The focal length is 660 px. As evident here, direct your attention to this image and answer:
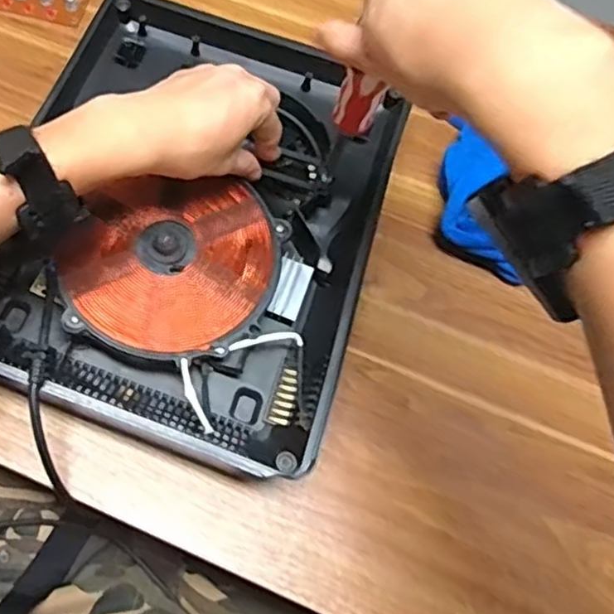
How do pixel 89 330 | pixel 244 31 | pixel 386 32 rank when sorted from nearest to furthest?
pixel 386 32 → pixel 89 330 → pixel 244 31

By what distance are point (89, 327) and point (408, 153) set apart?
1.062 feet

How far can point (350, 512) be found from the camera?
47.1cm

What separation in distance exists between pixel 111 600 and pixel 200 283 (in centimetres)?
29.3

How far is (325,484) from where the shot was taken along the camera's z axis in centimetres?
47.8

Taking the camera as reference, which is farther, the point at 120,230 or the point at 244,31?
the point at 244,31

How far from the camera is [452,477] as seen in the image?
492 mm

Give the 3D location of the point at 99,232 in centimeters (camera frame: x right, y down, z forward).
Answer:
(-14.9, -5.3, 44.2)

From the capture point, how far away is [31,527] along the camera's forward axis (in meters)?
0.573

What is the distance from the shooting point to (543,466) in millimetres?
516

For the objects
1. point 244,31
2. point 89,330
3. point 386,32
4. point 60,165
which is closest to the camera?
point 386,32

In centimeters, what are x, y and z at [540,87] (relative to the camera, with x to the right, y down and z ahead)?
(8.3, -8.2, 25.4)

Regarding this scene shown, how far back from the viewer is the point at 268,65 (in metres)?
0.546

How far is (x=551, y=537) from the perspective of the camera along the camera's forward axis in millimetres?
504

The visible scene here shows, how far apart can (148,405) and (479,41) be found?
1.023 feet

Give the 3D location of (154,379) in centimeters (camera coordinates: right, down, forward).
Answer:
(-11.0, 5.0, 45.4)

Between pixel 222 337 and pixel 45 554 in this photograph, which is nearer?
pixel 222 337

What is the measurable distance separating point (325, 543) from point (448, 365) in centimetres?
15.7

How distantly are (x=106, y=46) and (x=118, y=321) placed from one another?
254 millimetres

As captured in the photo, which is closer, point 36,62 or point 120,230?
point 120,230

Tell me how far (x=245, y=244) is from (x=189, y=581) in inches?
13.30

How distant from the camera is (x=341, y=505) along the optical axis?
18.61 inches

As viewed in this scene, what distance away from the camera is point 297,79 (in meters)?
0.552
